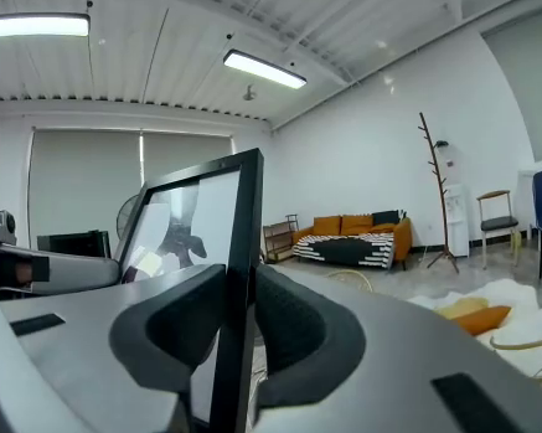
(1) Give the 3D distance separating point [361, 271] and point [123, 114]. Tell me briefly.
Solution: Straight-line distance, point [361, 271] to point [123, 114]: 402.5 centimetres.
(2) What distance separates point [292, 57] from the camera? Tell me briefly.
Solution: Relative to the camera, point [292, 57] sits at a depth of 190.4 centimetres.
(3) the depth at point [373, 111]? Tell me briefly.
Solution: Along the camera's viewing axis, point [373, 111] is 243.1 centimetres out.
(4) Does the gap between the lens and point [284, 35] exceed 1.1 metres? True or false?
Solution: true
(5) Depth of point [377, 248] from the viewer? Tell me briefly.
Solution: Point [377, 248] is at a depth of 223.7 centimetres.
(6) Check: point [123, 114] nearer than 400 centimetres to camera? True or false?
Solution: true
